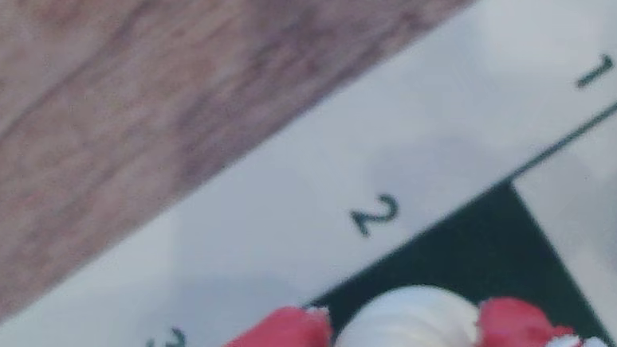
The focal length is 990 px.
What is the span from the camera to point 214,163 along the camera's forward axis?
151mm

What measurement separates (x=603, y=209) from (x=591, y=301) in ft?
0.044

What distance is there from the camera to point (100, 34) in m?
0.158

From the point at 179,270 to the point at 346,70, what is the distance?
0.130 ft

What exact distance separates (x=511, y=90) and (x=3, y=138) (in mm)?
84

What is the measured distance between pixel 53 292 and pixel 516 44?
82 mm

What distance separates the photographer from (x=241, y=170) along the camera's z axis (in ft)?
0.489

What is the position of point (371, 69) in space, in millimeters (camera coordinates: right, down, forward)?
(9, -16, 147)

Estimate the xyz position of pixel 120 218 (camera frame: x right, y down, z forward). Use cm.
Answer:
(-3.0, 0.7, 15.3)

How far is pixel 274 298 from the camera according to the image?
0.145m

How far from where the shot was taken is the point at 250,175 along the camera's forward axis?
0.149 meters

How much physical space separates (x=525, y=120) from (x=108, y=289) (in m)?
0.069

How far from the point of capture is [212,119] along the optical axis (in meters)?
0.152

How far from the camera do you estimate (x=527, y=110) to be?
141 mm

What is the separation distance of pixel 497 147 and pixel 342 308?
0.033 metres

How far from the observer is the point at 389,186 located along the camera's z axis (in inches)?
5.67

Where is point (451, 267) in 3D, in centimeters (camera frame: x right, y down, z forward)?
(2.0, 1.4, 14.0)

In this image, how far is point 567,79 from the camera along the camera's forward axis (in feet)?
0.460
